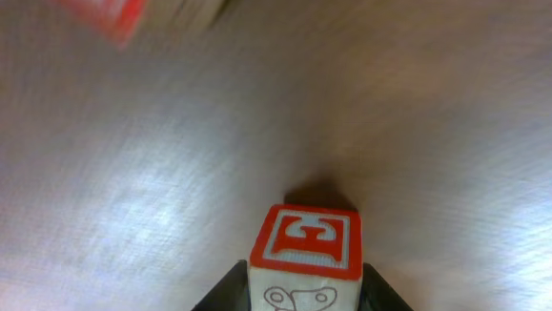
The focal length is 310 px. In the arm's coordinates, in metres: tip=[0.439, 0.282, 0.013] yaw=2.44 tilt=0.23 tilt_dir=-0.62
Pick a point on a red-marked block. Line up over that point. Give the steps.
Red-marked block: at (308, 243)
Going straight down, the gripper lands at: (301, 278)
Error right in the image ≈ 0.001 m
Error up in the image ≈ 0.013 m
Image right, in the arm's axes = (cos(yaw), sin(yaw)) = (cos(2.44), sin(2.44)) = (-0.764, 0.645)
Image up, in the arm's axes = (-sin(yaw), cos(yaw)) = (-0.645, -0.764)
Move = error right × image right + error up × image up = 0.001 × (-0.764, 0.645) + 0.013 × (-0.645, -0.764) = (-0.009, -0.009) m
New position = tip + move = (0.439, 0.282) + (-0.009, -0.009) = (0.430, 0.273) m
Distance to move = √((-0.009)² + (-0.009)²) = 0.013 m
Lined up before the move (within 0.02 m)? 0.013 < 0.02, so yes
